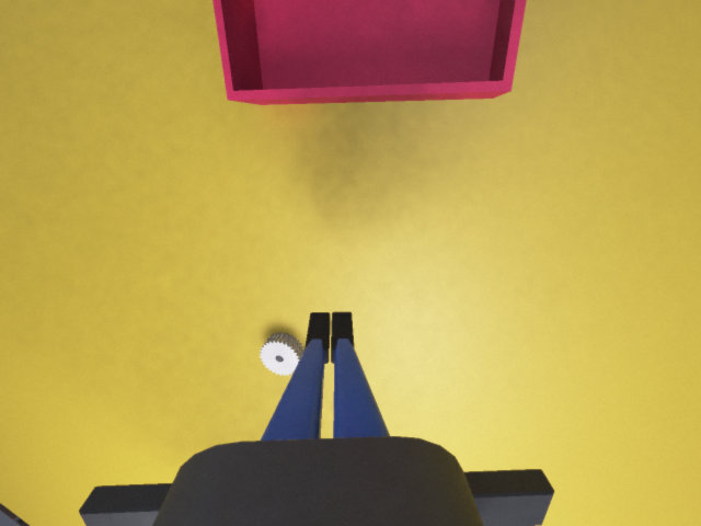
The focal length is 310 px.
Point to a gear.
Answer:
(282, 353)

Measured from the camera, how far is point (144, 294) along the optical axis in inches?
9.37

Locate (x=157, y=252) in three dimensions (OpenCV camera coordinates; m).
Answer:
(-0.136, -0.007, 0.220)

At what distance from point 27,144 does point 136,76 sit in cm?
10.2

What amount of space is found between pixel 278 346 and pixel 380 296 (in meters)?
0.08

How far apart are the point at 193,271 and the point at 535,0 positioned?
23.7cm

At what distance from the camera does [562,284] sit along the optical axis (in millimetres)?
172

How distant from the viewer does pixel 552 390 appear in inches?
7.83

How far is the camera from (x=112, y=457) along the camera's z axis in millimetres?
342

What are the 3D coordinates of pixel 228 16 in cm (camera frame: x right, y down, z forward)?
(-5.0, -10.1, 12.9)

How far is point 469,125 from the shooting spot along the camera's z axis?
0.497ft

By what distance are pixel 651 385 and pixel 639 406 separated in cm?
1.7

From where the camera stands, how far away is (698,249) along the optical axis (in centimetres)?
15.2

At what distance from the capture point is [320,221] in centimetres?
18.6

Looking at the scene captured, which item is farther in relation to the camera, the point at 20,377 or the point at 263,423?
the point at 20,377

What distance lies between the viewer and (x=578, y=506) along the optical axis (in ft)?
0.76

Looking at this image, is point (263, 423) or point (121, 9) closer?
point (121, 9)
